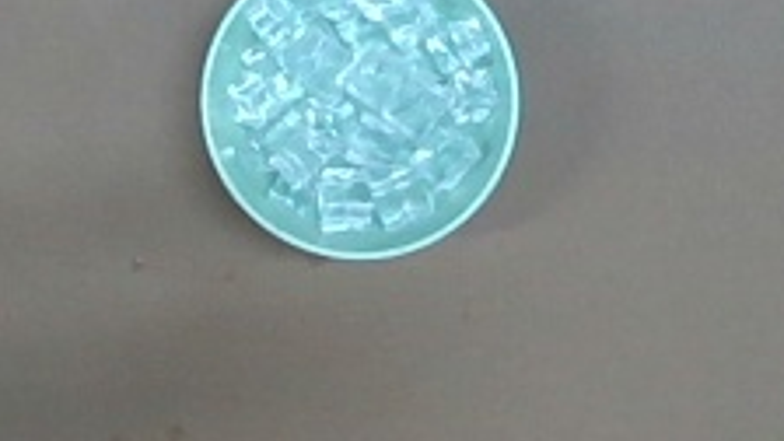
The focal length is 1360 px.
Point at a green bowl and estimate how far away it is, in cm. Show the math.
Pixel: (358, 89)
Endpoints: (201, 99), (519, 99)
Span in pixels = 519 - 201 = 318 px
True span ≈ 13.6 cm
Depth = focal length * true span / span in pixels = 1360 * 13.6 / 318 = 58.2 cm
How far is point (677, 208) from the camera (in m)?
0.621
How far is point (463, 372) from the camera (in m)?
0.626
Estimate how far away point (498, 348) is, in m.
0.625
